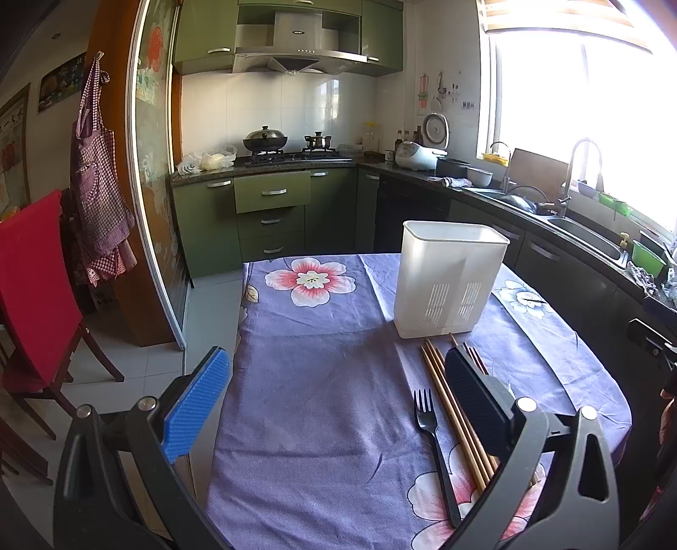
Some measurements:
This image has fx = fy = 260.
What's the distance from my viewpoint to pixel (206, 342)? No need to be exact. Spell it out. four feet
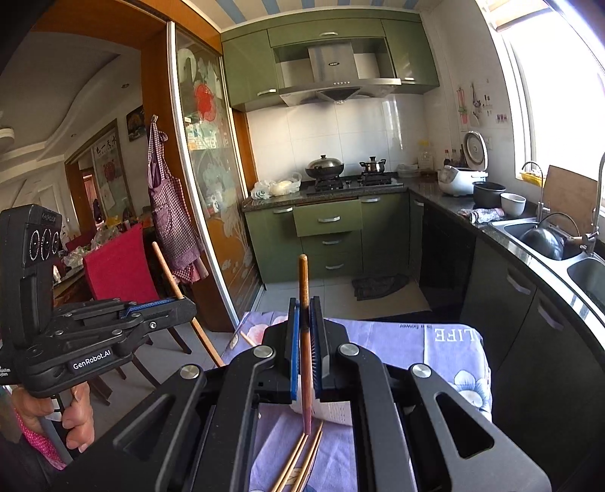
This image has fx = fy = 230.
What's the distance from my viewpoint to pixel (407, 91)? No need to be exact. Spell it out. five feet
